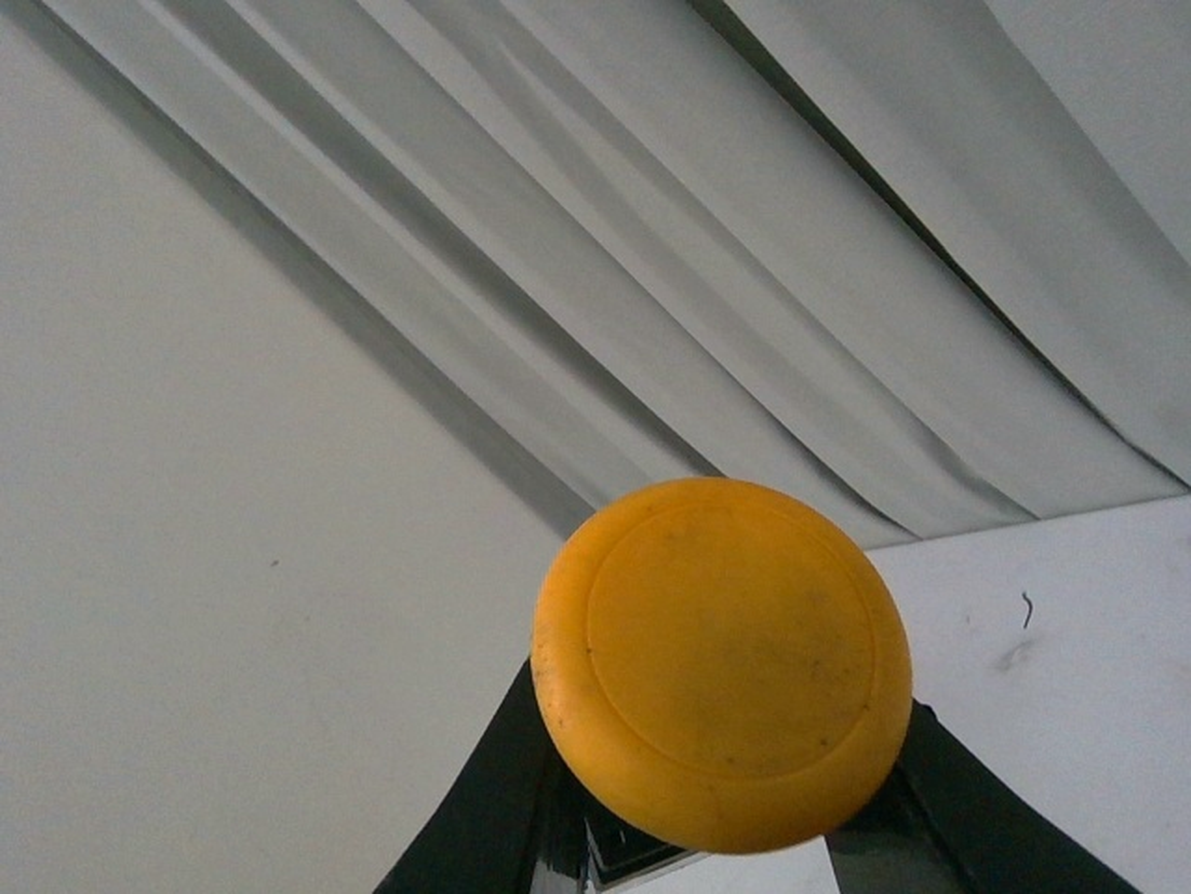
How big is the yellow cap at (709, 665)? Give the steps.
Physical size ≈ 3.6 cm
Edges: (533, 665), (909, 665)
Apparent size = 909 − 533 = 376 px
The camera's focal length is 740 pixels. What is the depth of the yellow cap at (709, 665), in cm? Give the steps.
Depth = focal length × physical size / apparent size = 740 × 3.6 / 376 = 7.1 cm
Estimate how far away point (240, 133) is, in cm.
74.9
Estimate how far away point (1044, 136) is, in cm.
35.0
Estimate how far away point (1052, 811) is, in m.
0.401
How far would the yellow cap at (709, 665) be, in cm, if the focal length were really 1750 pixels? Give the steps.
Depth = focal length × physical size / apparent size = 1750 × 3.6 / 376 = 16.8 cm
